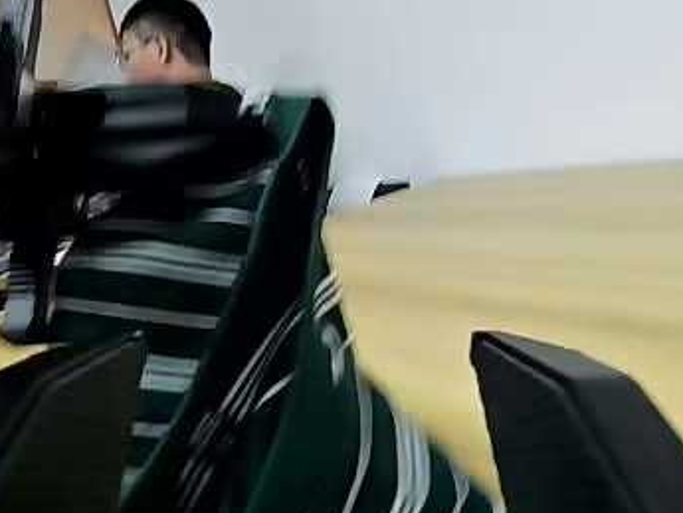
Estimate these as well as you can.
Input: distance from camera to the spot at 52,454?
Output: about 6.9 centimeters
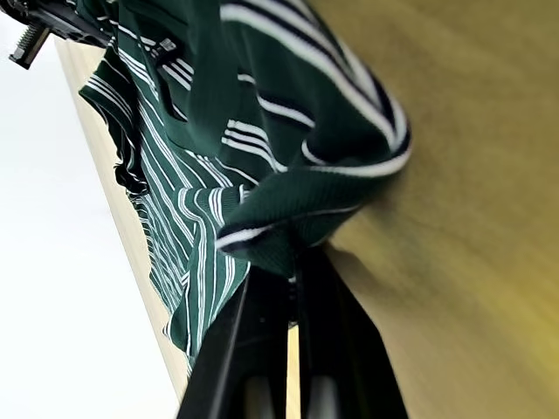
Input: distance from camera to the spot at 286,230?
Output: about 7.6 centimeters
